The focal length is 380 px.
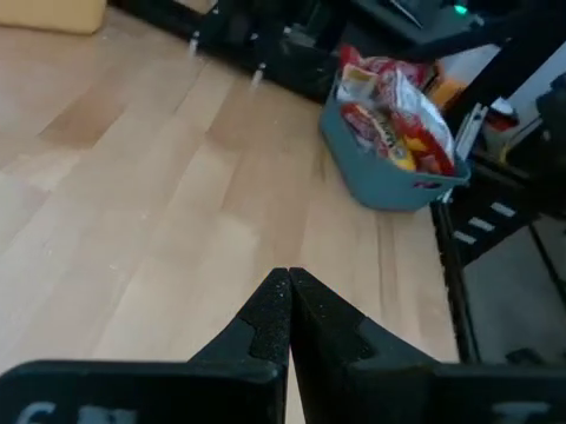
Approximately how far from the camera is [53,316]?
0.253 meters

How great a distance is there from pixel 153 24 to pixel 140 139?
0.268 metres

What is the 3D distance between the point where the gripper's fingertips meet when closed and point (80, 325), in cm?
21.5

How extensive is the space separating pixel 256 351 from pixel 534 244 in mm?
2837

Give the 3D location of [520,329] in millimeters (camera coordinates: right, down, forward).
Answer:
(1079, 537, 1824)

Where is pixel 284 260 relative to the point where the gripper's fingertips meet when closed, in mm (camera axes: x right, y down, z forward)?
(0, 28, 271)

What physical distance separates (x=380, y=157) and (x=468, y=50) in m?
0.225

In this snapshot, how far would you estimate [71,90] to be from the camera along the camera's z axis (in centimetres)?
40.1

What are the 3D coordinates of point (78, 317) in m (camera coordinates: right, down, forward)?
(-0.147, 0.076, 0.260)

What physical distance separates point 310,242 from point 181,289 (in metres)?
0.157

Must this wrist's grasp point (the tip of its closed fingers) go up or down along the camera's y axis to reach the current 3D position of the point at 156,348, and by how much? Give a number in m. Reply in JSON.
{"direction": "down", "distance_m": 0.080}

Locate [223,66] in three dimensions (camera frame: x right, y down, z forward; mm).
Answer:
(-91, -220, 572)

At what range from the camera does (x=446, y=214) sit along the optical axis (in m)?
0.562

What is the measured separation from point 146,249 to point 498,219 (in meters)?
0.639

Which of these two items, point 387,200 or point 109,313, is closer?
point 109,313

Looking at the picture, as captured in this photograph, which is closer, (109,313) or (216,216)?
(109,313)

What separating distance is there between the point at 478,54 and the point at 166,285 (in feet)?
1.746

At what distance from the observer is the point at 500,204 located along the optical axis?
69.6cm

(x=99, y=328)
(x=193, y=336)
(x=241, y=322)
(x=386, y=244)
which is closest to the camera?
(x=241, y=322)

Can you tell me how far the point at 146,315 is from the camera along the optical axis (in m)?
0.284

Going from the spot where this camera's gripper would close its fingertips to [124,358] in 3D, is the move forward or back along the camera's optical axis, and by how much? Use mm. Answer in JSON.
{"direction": "forward", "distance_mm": 147}

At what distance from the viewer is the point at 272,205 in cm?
42.3

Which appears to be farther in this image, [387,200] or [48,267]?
[387,200]

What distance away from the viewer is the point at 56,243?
287mm

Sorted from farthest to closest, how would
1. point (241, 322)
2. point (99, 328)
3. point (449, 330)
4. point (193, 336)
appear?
point (449, 330) > point (193, 336) > point (99, 328) > point (241, 322)

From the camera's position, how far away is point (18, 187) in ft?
0.987

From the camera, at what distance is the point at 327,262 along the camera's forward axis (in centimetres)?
40.5
